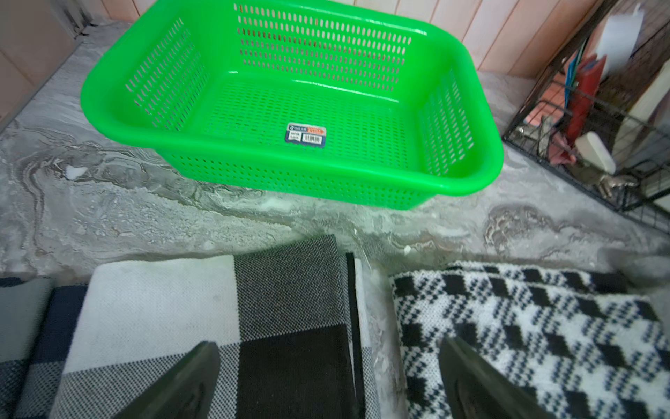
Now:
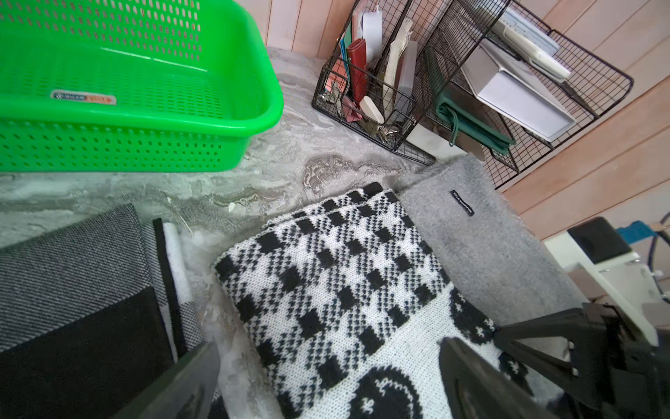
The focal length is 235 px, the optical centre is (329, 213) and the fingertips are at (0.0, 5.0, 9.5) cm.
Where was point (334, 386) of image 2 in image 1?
out of view
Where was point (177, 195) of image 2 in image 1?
[361, 228]
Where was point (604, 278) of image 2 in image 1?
out of view
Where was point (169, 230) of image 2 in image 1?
[357, 266]
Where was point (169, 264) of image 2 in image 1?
[357, 302]
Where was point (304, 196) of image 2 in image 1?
[484, 254]
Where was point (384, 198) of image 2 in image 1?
[631, 306]
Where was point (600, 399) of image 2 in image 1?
out of view
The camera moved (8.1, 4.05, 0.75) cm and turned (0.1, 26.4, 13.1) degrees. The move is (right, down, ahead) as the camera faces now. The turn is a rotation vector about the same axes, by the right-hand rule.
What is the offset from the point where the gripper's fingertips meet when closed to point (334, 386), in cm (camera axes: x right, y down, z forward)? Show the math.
Same point in image 1: out of view, so can't triangulate
Depth: about 17.5 cm
Right of the camera: about 0.4 cm
Down from the camera: about 12.1 cm
Offset = (right, down, depth) - fingertips = (0.4, 12.1, 17.5) - (0.0, 5.0, 9.5) = (0.4, 7.1, 8.0) cm
Between the fingers? no
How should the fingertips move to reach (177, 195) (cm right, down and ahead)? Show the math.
Same point in image 1: (361, 228)
Lens distortion: small
With the camera's turn undone = (361, 228) rotated by (-0.1, -26.4, -13.1) degrees = (254, 234)
Shift in x = 254 - 177 = 77 px
Pixels from centre = 254 - 329 = -75 px
Depth = (focal length * move right - pixels from centre * move ahead) / shift = (235 * 8.1 - (-75) * 0.75) / 77 = (1903.5 - (-56.25)) / 77 = 1959.75 / 77 = 25.5 cm
Right of the camera: about -16.6 cm
Down from the camera: about -1.8 cm
Offset = (right, down, depth) - fingertips = (-16.6, -1.8, 25.5) - (0.0, 5.0, 9.5) = (-16.6, -6.8, 16.0) cm
Between the fingers? no
